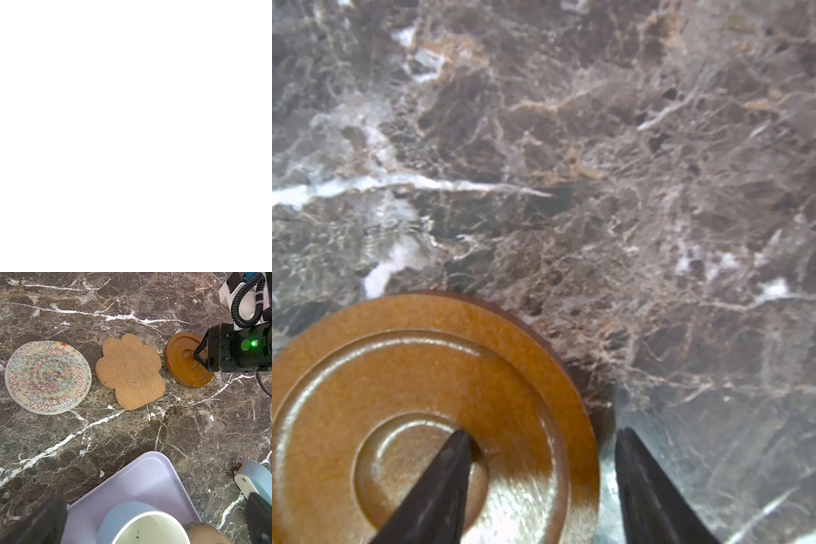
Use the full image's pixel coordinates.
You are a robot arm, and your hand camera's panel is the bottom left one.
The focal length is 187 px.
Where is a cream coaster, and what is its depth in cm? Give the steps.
Pixel: (47, 378)
Edges: (46, 340), (50, 415)
Apparent size = √((50 - 46)² + (415 - 340)²) = 75 px
Real size ≈ 10.3 cm
Depth = focal length × real size / apparent size = 187 × 10.3 / 75 = 25.7 cm
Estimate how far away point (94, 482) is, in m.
0.253
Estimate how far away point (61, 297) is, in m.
0.308
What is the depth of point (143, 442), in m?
0.294
